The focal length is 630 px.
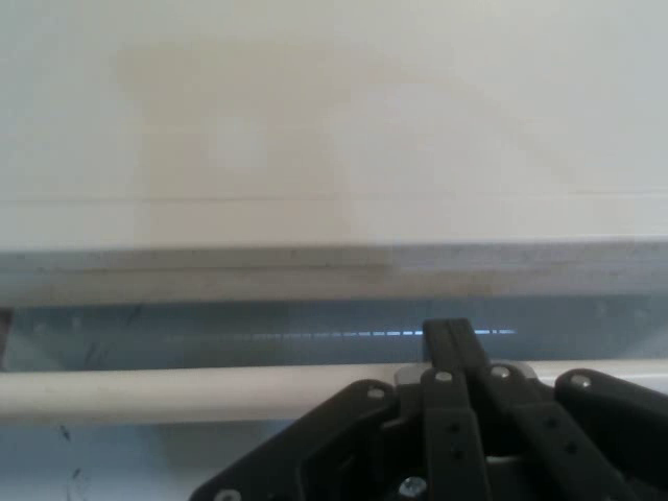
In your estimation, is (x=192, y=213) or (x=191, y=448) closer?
(x=192, y=213)

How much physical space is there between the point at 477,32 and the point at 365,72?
0.056m

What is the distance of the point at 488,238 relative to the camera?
238 millimetres

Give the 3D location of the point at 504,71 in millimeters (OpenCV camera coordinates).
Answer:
(74, -77, 275)

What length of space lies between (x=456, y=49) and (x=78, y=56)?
16.5cm

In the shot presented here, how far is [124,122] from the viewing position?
0.856 ft

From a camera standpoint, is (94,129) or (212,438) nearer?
(94,129)

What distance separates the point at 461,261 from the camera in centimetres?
24.5

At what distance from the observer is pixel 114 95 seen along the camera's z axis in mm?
267

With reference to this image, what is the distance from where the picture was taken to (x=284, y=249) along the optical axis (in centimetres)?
23.7

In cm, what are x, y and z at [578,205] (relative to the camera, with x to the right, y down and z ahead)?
(9.4, -1.7, 24.5)

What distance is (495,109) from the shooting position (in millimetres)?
266

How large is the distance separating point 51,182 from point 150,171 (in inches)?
1.48

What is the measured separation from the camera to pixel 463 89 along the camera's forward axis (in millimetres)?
271

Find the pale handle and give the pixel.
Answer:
[158,392]

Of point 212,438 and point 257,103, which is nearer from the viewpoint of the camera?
point 257,103

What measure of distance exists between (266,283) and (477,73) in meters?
0.128

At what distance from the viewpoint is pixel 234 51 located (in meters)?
0.280
